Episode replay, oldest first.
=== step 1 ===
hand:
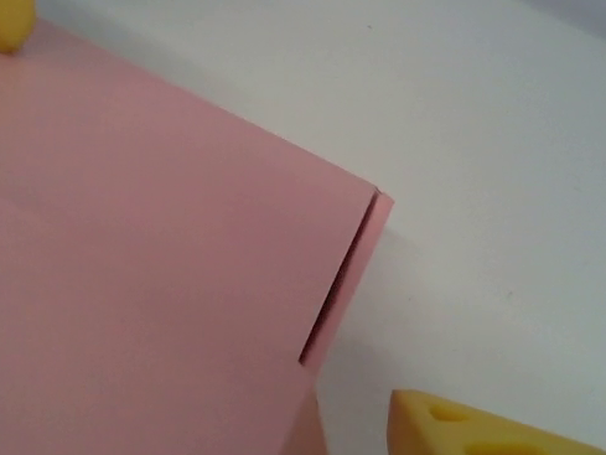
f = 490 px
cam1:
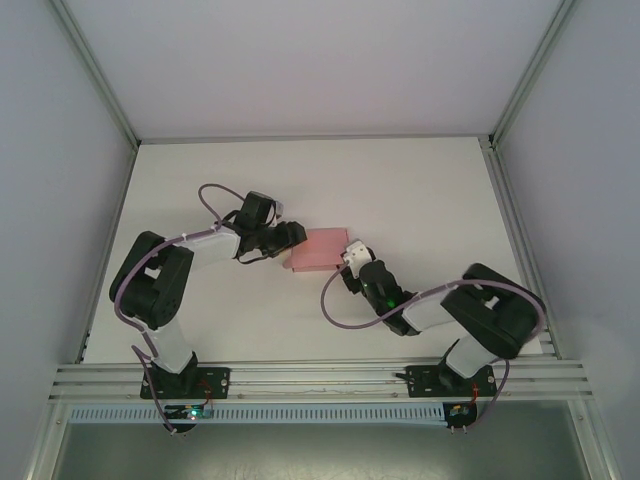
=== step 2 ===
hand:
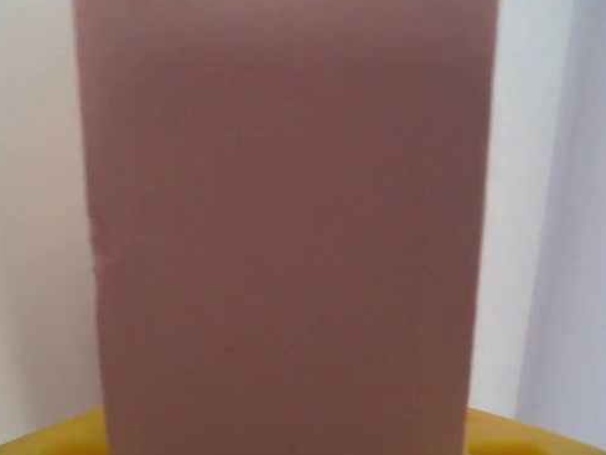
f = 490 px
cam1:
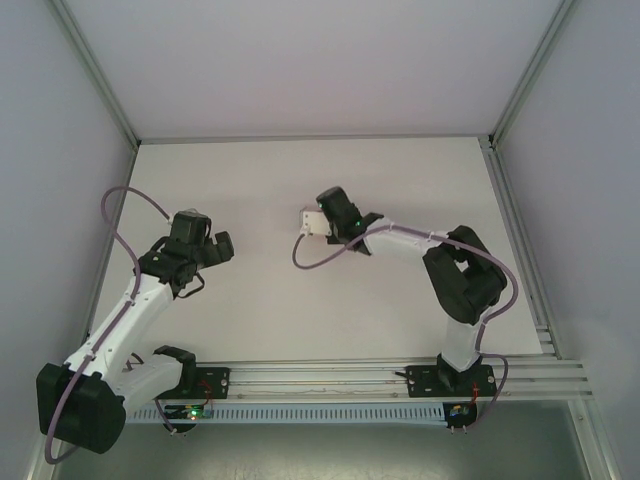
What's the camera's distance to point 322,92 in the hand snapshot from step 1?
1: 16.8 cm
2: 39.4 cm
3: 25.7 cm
3
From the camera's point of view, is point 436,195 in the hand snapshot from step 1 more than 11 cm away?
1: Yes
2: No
1
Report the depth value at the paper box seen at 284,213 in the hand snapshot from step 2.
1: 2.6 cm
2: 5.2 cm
2
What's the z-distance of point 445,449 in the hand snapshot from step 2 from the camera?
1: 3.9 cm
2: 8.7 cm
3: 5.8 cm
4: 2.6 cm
3
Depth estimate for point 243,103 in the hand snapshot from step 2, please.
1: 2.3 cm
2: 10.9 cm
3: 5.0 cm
3
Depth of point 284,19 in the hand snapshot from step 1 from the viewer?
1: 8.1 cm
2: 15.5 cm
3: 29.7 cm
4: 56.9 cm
3
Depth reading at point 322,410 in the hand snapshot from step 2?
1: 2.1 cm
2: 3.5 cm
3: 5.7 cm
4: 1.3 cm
3
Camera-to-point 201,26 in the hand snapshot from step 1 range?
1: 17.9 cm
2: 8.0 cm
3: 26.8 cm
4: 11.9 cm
3
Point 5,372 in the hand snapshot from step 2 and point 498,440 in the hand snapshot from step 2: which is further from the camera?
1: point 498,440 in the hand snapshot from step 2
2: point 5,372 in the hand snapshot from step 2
2
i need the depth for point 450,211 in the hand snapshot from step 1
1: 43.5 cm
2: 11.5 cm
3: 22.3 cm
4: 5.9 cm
3
